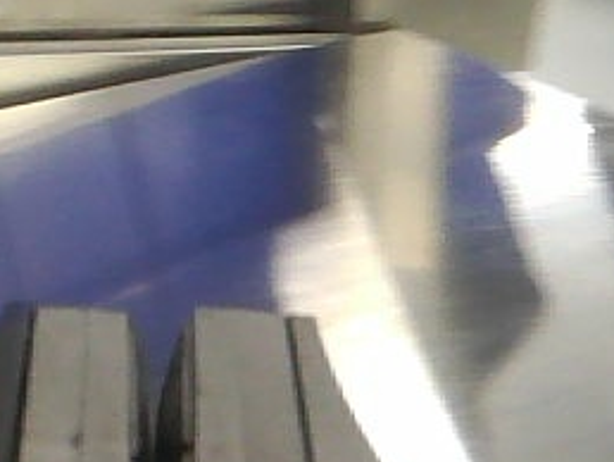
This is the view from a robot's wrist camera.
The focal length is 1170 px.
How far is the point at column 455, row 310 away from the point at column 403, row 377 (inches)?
2.0
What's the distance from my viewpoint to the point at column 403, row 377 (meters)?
0.380
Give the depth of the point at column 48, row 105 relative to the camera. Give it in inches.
23.9
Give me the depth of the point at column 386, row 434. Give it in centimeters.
35.0
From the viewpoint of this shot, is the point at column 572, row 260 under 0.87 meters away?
Yes
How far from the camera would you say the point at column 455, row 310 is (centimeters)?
42.3
